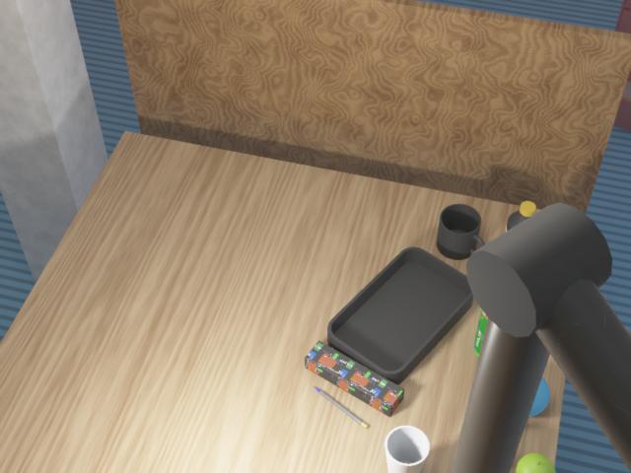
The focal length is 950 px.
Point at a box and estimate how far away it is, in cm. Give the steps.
Position in the image: (354, 378)
Edges: (308, 352), (398, 404)
Apparent size = √((398 - 308)² + (404 - 352)²) = 104 px
Physical size ≈ 19.6 cm
Distance from the camera = focal length × physical size / apparent size = 950 × 19.6 / 104 = 179.0 cm
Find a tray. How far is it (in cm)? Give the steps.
Position in the image: (401, 314)
Edges: (368, 284), (435, 345)
Apparent size = √((435 - 368)² + (345 - 284)²) = 91 px
Physical size ≈ 18.4 cm
Distance from the camera = focal length × physical size / apparent size = 950 × 18.4 / 91 = 192.1 cm
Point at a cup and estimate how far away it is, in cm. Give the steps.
Position in the image: (406, 449)
Edges: (385, 449), (428, 449)
Apparent size = 428 - 385 = 43 px
Physical size ≈ 7.3 cm
Distance from the camera = focal length × physical size / apparent size = 950 × 7.3 / 43 = 161.3 cm
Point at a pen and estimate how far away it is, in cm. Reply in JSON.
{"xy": [342, 408], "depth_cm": 175.5}
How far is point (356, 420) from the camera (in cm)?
174.0
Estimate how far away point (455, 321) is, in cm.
187.2
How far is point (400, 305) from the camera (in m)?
1.912
